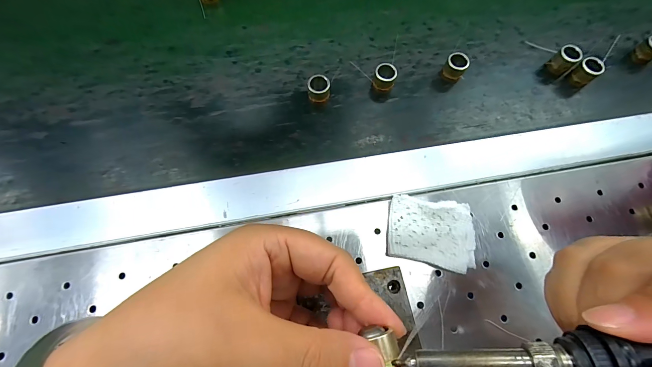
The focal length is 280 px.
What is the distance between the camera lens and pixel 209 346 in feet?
0.343

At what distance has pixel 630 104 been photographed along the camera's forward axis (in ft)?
0.940

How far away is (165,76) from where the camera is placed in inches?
10.75

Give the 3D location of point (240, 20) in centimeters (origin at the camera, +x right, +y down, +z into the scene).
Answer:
(-8.9, -17.0, 29.7)

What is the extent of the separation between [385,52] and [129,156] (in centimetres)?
25.5

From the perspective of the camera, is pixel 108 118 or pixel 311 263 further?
pixel 108 118

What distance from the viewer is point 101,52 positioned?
0.927ft

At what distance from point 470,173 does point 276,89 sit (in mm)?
259

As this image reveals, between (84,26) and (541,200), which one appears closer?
(541,200)

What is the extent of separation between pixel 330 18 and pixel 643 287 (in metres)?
0.311

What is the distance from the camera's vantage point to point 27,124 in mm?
250

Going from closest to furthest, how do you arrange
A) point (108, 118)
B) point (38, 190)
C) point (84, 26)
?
point (38, 190), point (108, 118), point (84, 26)

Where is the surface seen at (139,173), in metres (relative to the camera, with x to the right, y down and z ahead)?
(-0.155, -0.008, 0.236)

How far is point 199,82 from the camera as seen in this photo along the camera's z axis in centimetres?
27.1

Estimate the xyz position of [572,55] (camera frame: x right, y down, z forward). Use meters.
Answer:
(0.232, -0.121, 0.268)

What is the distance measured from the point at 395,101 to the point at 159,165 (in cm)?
21.9

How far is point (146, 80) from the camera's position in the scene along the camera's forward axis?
27.0 cm

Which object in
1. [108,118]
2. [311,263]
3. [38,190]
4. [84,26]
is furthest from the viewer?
[84,26]

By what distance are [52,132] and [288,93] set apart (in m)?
0.206

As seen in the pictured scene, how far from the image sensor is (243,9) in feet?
0.993

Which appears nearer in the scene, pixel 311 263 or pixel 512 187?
pixel 311 263

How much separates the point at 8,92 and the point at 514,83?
0.476 m

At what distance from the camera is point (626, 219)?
233mm
